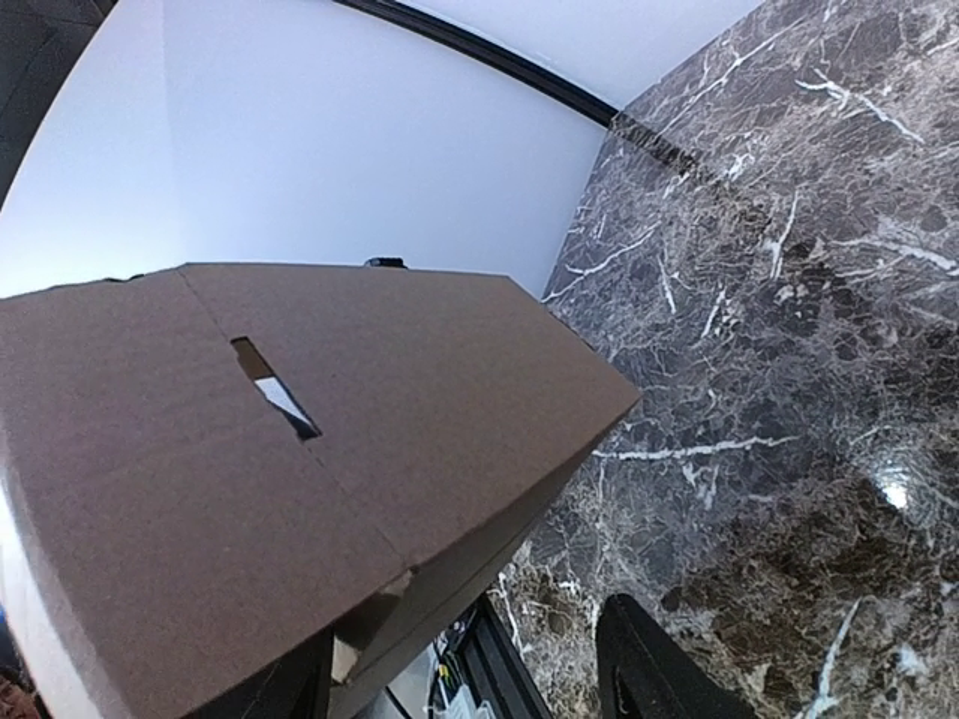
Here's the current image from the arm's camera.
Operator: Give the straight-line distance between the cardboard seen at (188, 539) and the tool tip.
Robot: approx. 0.057 m
